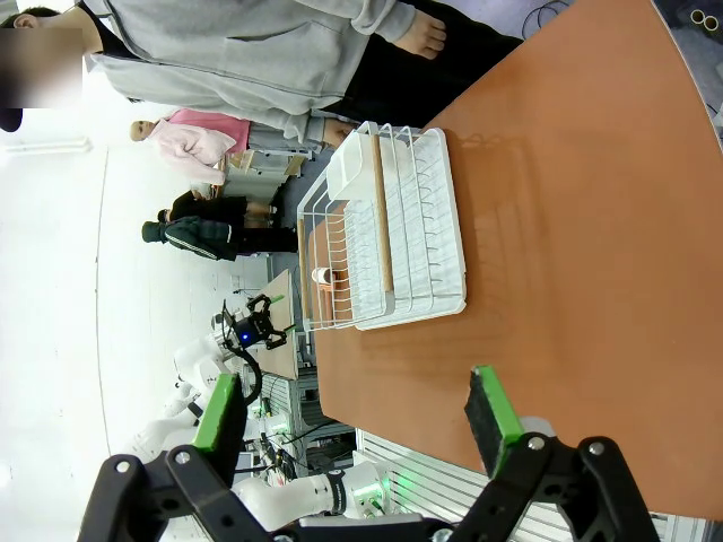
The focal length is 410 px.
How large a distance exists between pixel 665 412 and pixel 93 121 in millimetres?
4197

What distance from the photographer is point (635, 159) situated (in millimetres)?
359

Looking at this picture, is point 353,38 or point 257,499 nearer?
point 353,38

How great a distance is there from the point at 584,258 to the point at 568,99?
0.202m

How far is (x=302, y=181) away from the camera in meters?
3.535

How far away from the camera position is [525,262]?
53.5 cm

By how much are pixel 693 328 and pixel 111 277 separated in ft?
12.645

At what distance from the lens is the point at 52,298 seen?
290.7 centimetres

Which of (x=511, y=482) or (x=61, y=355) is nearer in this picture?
(x=511, y=482)

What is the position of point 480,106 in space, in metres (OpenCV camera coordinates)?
(0.193, -0.281, 0.608)

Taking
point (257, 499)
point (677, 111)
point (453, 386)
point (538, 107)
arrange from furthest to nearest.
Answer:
point (257, 499) → point (453, 386) → point (538, 107) → point (677, 111)

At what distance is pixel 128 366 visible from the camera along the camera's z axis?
3106 mm

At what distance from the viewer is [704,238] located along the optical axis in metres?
0.287

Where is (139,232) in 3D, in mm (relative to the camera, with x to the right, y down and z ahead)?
(-2044, -431, 3358)

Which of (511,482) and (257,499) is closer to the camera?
(511,482)

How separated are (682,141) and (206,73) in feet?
2.628

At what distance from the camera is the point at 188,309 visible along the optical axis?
3.424 m

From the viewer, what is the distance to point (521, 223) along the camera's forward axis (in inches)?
21.39

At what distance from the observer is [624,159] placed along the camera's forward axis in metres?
0.373

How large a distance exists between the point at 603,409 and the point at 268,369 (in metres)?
1.936

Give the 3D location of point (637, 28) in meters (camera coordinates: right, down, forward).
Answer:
(0.308, -0.280, 0.319)

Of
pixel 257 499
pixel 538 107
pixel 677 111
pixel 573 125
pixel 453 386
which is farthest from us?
pixel 257 499

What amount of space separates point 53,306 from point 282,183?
2.527 m
